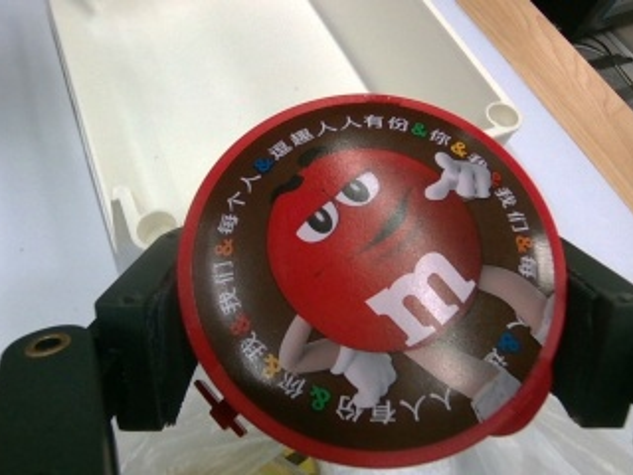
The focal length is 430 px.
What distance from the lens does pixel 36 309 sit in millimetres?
235

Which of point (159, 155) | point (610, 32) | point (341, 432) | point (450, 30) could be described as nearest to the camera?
point (341, 432)

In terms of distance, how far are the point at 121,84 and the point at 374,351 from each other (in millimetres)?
307

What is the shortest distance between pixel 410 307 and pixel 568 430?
0.657 ft

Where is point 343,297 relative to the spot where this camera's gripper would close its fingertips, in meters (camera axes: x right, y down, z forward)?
(-0.008, 0.004, -0.038)

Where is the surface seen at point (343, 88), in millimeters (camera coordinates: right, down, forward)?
(20, -112, 320)

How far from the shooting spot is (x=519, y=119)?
0.211 m

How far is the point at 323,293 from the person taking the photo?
0.245 feet

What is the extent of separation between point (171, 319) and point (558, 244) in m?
0.069

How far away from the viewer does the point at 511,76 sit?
34.3 cm

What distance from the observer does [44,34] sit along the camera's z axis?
0.330 meters

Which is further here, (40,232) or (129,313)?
(40,232)

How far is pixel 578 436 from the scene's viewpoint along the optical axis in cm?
21.3

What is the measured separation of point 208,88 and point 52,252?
15.1cm

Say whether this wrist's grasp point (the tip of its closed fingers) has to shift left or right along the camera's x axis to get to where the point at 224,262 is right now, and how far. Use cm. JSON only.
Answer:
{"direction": "left", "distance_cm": 2.9}

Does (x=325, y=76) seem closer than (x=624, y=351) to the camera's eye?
No

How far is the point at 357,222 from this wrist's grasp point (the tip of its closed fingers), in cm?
3.5

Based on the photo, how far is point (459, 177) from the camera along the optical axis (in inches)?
3.14

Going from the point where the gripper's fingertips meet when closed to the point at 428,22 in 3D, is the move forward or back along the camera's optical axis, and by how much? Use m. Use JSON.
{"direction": "forward", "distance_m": 0.136}

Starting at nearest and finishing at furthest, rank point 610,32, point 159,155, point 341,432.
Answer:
point 341,432, point 159,155, point 610,32

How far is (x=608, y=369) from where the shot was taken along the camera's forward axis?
0.069 meters

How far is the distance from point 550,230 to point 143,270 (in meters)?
0.073

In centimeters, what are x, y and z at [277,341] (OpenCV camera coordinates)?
(-0.6, 1.7, 7.2)

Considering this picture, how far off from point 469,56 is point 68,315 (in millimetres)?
258

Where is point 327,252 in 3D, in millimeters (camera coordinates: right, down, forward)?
(2, 3, 77)

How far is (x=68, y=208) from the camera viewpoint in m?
0.264

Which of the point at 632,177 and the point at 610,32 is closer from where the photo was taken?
the point at 632,177
